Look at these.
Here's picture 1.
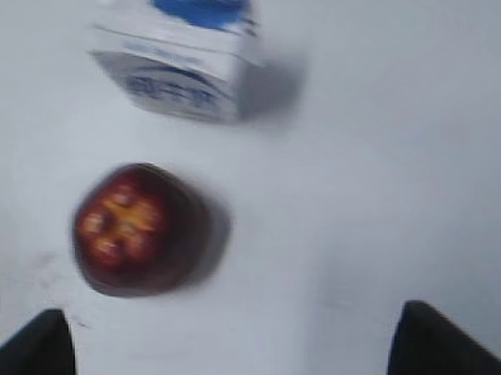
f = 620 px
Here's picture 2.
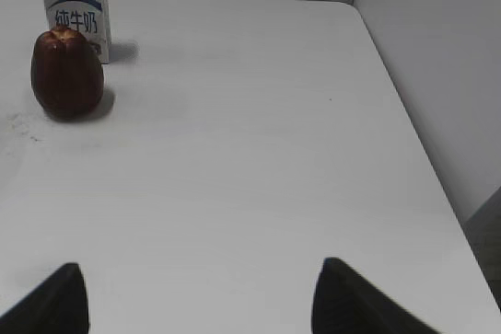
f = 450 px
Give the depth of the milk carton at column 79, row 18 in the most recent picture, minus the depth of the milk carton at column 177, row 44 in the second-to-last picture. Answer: 0.217 m
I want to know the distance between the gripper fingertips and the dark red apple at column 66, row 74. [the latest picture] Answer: approximately 0.359 m
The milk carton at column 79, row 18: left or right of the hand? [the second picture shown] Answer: left
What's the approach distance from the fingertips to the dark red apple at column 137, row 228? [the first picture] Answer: approximately 0.152 m
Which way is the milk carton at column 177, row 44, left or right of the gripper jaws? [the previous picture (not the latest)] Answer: left
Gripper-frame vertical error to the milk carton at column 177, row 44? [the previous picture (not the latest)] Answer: up by 0.036 m
